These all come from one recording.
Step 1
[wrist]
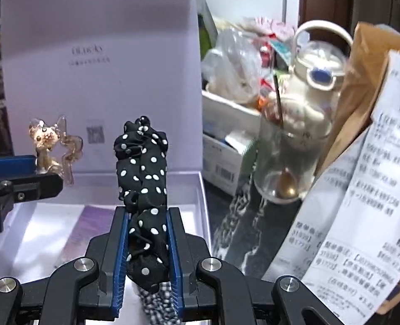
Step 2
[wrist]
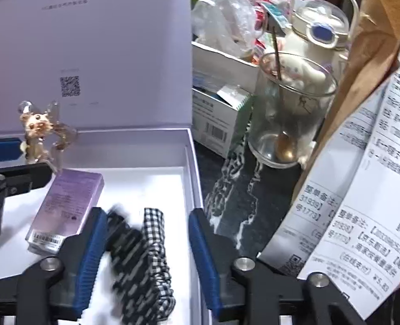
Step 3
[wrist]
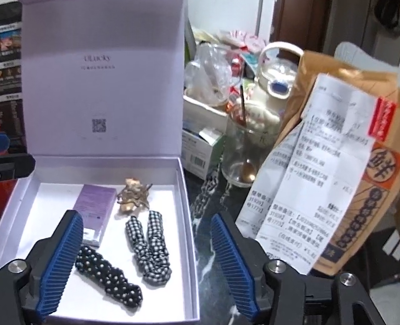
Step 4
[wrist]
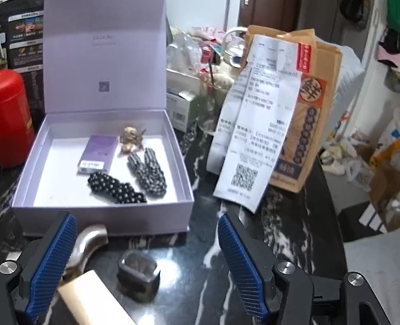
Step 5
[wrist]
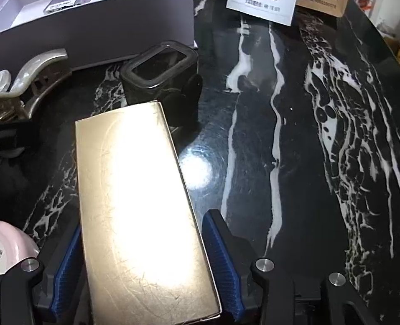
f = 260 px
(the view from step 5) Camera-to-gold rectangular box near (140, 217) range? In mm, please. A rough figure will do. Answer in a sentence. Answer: I'd estimate 93 mm.
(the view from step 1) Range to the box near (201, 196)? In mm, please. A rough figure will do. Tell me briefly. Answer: Roughly 263 mm.
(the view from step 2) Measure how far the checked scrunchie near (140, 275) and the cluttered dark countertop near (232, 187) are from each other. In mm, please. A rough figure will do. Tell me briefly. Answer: 137 mm
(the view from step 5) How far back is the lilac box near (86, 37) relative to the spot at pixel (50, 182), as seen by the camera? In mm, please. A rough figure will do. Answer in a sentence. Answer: Depth difference is 29 mm.
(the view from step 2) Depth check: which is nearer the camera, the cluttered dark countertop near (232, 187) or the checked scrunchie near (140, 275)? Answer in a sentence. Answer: The nearer one is the checked scrunchie.
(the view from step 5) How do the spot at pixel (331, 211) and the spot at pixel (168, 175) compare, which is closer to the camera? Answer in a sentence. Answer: That would be the spot at pixel (168, 175).
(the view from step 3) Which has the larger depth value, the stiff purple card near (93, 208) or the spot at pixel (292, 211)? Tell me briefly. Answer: The stiff purple card near (93, 208).
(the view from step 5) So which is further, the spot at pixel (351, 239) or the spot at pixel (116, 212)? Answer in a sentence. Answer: The spot at pixel (351, 239) is the more distant one.
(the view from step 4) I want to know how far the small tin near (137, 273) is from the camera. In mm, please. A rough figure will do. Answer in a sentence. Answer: It's 235 mm away.
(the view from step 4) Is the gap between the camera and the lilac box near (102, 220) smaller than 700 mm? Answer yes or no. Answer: yes
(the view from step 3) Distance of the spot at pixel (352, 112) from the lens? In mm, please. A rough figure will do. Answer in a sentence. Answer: The depth is 206 mm.
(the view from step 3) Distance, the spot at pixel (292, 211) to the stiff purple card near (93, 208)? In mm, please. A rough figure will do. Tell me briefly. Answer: Around 243 mm.
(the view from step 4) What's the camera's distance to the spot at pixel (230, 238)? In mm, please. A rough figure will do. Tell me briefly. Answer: Close to 106 mm.
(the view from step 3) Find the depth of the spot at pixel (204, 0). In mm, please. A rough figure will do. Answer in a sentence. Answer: It's roughly 789 mm from the lens.
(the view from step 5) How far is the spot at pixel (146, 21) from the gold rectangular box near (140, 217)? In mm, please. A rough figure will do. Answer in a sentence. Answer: My estimate is 151 mm.
